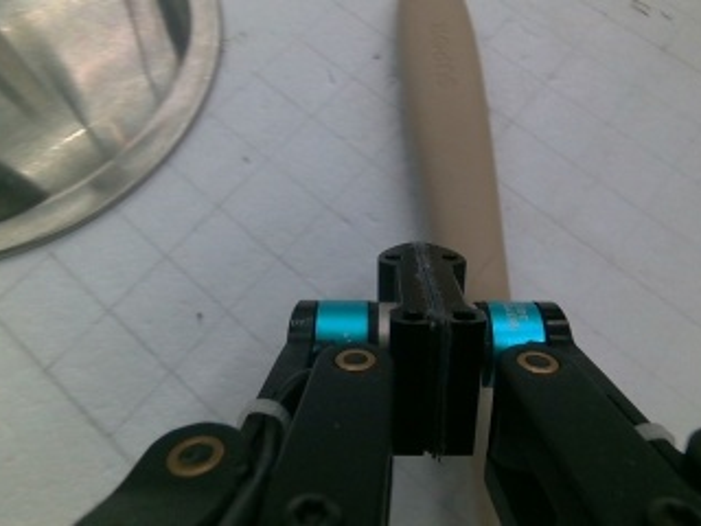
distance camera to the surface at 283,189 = 13.8 centimeters.
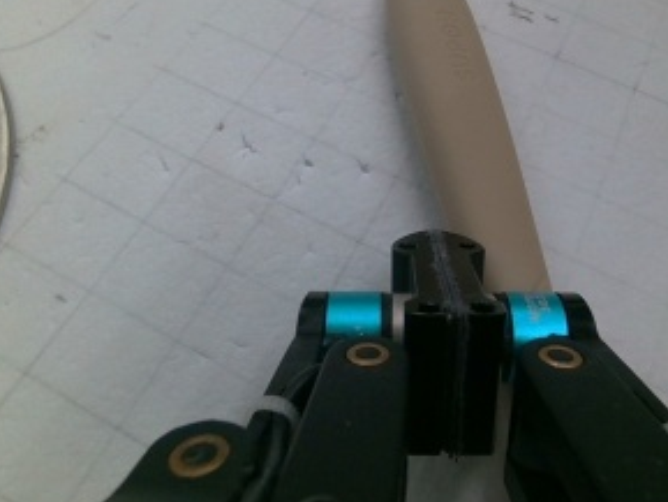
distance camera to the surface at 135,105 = 13.8 centimeters.
